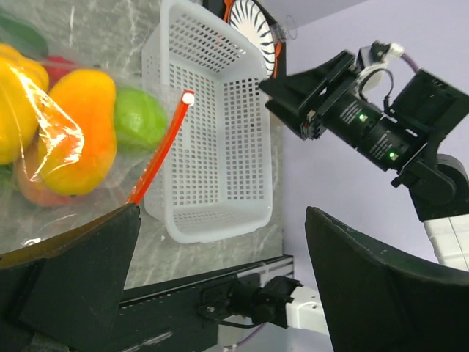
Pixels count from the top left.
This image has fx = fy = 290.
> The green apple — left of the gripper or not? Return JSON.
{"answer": true}
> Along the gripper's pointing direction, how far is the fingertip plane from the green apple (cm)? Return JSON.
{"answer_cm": 14.4}
